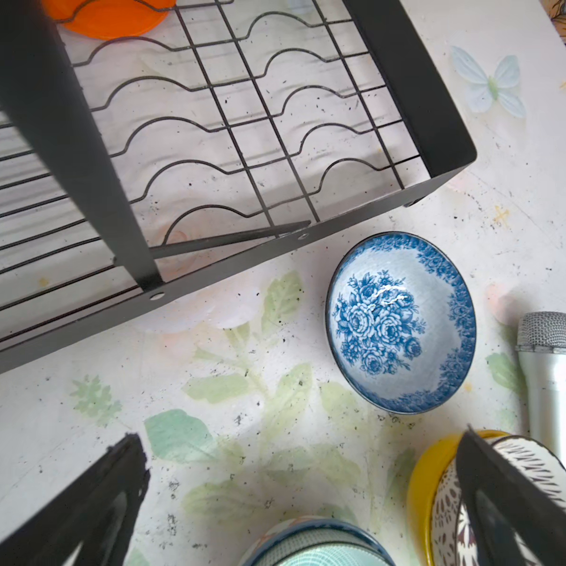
Turned upside down, would this picture show the silver microphone on the gripper's right? no
Which side of the gripper, left or right, faces toward the silver microphone in the camera image? right
